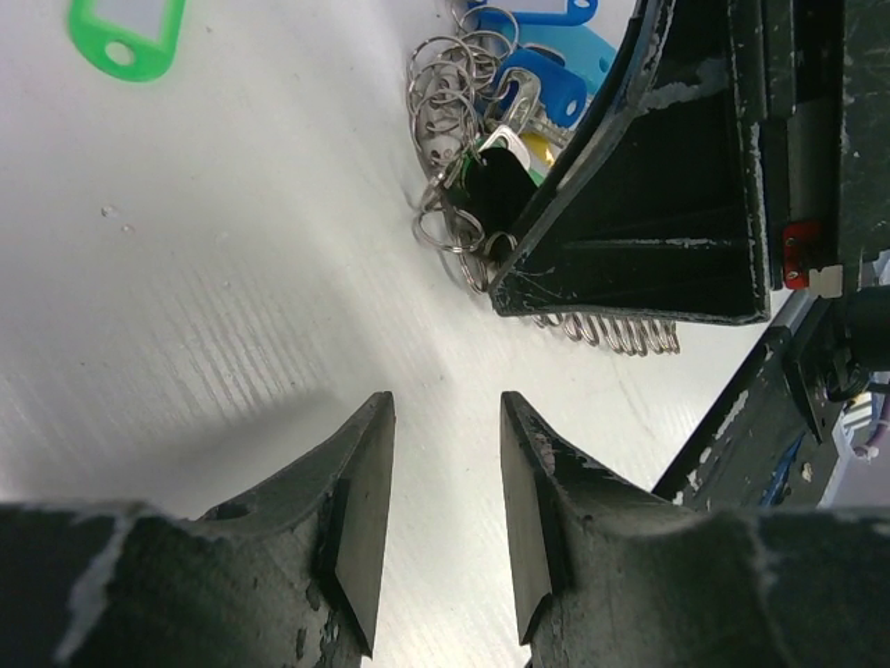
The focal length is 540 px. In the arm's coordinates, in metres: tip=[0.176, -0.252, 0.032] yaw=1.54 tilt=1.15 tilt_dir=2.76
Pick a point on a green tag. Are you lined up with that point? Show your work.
Green tag: pixel (128, 54)
Spot straight below the gripper: (395, 405)
Error right in the image ≈ -0.079 m
Error up in the image ≈ 0.084 m
Image right, in the arm's axes = (cos(yaw), sin(yaw)) = (cos(1.54), sin(1.54)) = (0.031, 1.000)
Image up, in the arm's axes = (-sin(yaw), cos(yaw)) = (-1.000, 0.031)
Move = error right × image right + error up × image up = -0.079 × (0.031, 1.000) + 0.084 × (-1.000, 0.031) = (-0.086, -0.076) m
Goal = tip + move = (0.176, -0.252) + (-0.086, -0.076) = (0.090, -0.328) m
Length of the move = √((-0.086)² + (-0.076)²) = 0.115 m
Lined up (within 0.02 m)? 0.115 ≥ 0.02, so no
